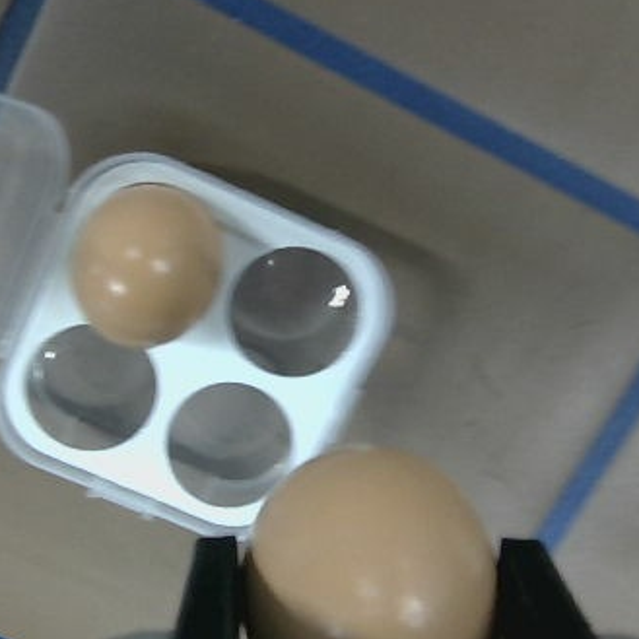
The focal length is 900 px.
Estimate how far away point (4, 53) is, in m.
0.28
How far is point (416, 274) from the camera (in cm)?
30.0
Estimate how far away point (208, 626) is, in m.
0.12
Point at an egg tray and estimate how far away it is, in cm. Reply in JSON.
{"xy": [185, 428], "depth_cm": 28.3}
